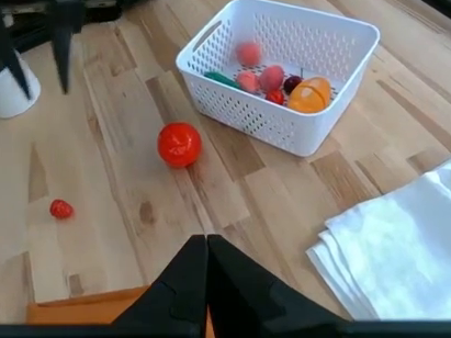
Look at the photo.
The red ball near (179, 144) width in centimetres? approx. 5.3 centimetres
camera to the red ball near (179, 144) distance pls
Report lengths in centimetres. approx. 42.6 centimetres
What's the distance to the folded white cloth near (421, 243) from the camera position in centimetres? approx. 33.3 centimetres
